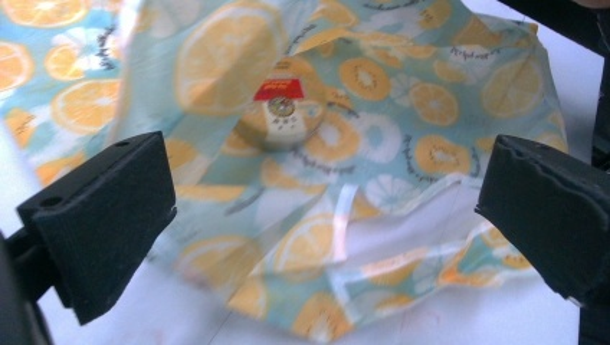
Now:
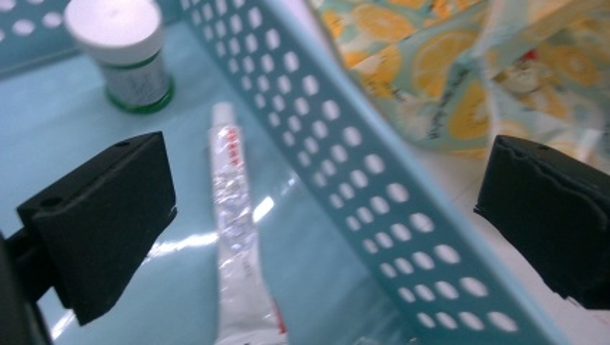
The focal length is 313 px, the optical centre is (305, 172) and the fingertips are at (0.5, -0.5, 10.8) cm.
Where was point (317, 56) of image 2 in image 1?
out of view
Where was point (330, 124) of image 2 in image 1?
out of view
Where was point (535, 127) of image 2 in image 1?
[257, 225]
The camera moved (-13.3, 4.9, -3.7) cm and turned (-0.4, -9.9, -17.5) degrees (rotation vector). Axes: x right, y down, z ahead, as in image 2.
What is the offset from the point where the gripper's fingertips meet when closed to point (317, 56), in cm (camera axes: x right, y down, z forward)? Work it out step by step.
Same point in image 1: out of view, so can't triangulate
Depth ≈ 12.9 cm
Right of the camera = (x - centre x) · depth / focal length = (317 - 305) · 12.9 / 313 = 0.5 cm
Down from the camera = (y - centre y) · depth / focal length = (56 - 172) · 12.9 / 313 = -4.8 cm
From the fingertips = (right, down, depth) - fingertips = (0.5, -4.8, 12.9) - (0.5, -0.5, 10.8) = (0.0, -4.3, 2.1) cm
Would closing now pinch that exact spot? no
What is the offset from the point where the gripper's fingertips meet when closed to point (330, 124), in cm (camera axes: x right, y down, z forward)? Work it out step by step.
Same point in image 1: out of view, so can't triangulate
Depth ≈ 14.1 cm
Right of the camera = (x - centre x) · depth / focal length = (330 - 305) · 14.1 / 313 = 1.1 cm
Down from the camera = (y - centre y) · depth / focal length = (124 - 172) · 14.1 / 313 = -2.2 cm
From the fingertips = (right, down, depth) - fingertips = (1.1, -2.2, 14.1) - (0.5, -0.5, 10.8) = (0.6, -1.7, 3.3) cm
Would closing now pinch that exact spot? no
